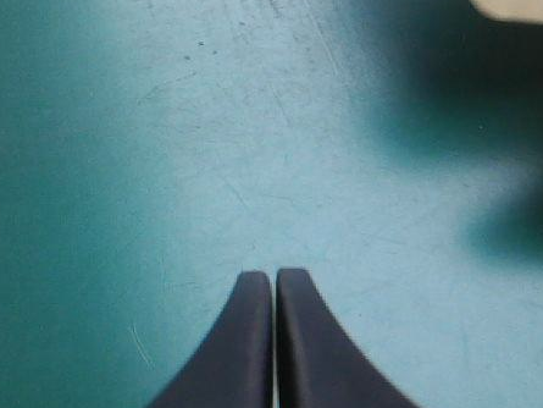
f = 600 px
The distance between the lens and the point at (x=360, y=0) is 349 mm.
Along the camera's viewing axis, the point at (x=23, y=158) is 291 mm out.
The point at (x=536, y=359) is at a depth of 267 mm.
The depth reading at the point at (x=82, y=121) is 302 mm.
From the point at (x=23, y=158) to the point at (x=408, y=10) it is 227 mm.
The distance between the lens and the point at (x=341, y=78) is 325 mm.
